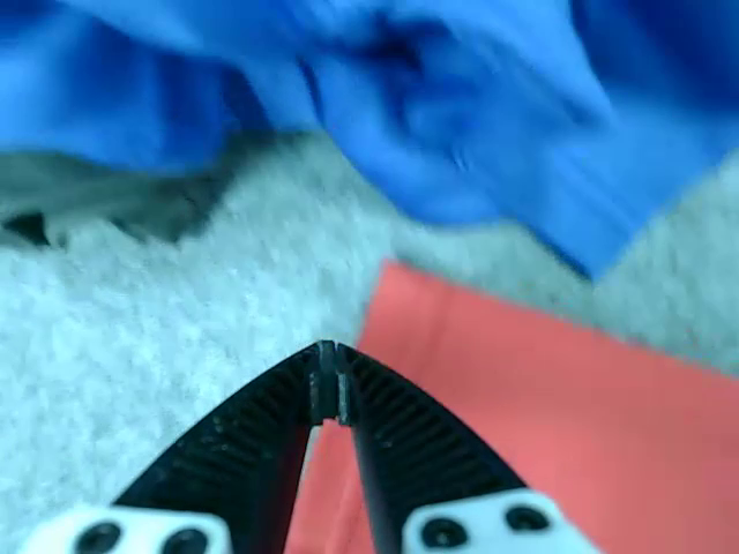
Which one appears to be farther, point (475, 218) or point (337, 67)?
point (475, 218)

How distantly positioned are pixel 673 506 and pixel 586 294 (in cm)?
6.6

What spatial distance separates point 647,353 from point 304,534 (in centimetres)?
10.8

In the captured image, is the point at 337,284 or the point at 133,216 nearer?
the point at 133,216

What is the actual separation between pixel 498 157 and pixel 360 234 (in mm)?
39

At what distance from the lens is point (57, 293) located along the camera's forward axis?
0.141 metres

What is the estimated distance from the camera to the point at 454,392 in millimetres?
142

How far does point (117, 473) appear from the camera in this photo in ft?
0.504

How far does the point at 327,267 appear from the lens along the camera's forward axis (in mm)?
138

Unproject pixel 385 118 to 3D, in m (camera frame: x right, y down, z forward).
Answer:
(0.006, -0.032, 0.110)

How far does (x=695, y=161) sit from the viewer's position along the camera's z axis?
0.412ft

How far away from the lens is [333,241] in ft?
0.447

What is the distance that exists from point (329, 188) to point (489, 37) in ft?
0.197

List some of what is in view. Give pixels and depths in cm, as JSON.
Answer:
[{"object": "red shirt", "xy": [554, 439], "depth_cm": 14.3}, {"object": "grey table cover", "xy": [128, 335], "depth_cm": 14.3}]

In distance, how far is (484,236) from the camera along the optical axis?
0.447 feet

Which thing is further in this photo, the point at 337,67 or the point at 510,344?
the point at 510,344

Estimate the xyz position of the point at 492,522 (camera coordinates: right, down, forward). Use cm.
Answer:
(1.9, 3.5, 7.3)

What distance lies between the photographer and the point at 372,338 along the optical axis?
14.2 centimetres
